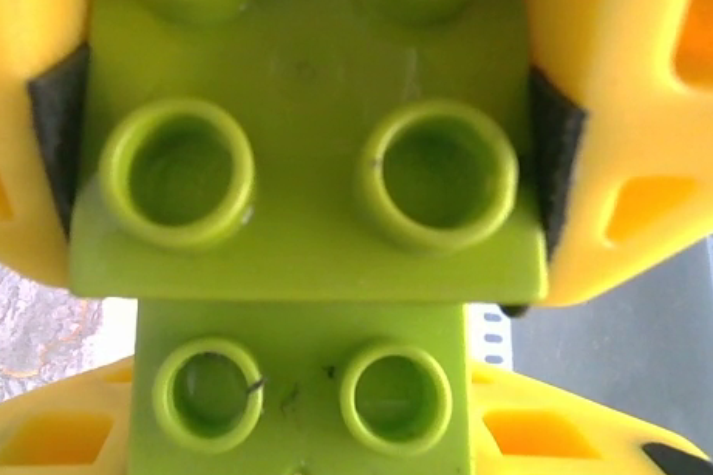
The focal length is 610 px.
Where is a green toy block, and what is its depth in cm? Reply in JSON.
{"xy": [277, 413], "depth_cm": 4.9}
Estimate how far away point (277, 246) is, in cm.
3.8
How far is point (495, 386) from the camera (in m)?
0.072
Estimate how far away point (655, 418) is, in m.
0.437
